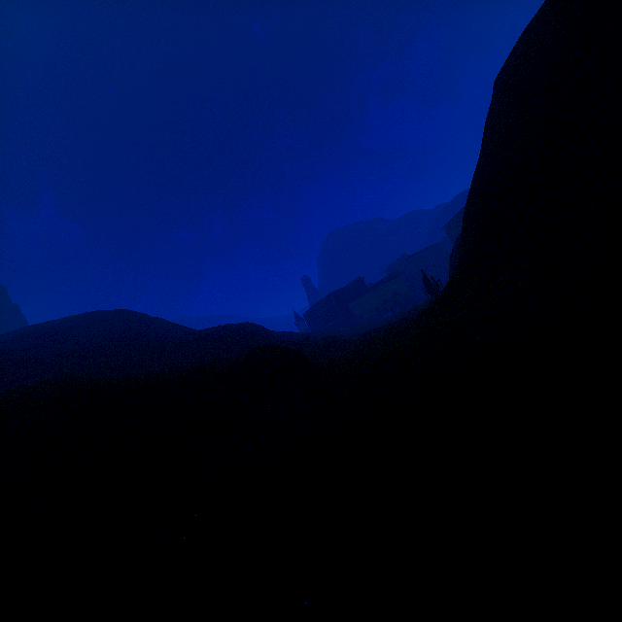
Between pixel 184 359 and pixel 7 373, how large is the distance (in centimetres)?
1517

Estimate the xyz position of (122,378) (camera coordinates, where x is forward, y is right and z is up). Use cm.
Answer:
(1895, -1146, -412)

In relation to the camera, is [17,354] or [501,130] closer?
[501,130]

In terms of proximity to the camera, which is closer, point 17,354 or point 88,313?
point 17,354

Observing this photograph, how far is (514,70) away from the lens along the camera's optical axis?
50.4 feet

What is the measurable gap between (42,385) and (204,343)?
19990mm

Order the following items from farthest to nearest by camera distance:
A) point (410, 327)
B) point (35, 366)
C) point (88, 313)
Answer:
point (88, 313)
point (35, 366)
point (410, 327)

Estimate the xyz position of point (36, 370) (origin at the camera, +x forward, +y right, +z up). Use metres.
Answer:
(29.31, -25.88, -5.63)

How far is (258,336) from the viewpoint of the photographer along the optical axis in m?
38.9

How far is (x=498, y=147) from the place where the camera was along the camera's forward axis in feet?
49.2

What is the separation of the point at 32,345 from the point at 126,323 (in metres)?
10.7

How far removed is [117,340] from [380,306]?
48.7 meters

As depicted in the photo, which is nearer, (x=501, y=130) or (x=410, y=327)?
(x=501, y=130)

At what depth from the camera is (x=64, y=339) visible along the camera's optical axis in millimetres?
38656

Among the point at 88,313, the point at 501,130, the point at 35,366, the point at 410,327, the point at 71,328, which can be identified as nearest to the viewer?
the point at 501,130

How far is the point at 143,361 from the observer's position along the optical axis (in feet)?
104

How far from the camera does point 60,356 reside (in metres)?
32.4

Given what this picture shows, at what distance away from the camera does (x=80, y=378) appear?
20.1 m

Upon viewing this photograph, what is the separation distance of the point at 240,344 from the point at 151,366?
943cm

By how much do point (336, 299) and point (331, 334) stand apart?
983 inches

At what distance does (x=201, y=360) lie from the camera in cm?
3272

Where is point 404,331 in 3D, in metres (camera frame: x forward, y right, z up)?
(19.22, 5.80, -1.29)

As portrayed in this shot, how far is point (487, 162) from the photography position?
15.7 meters
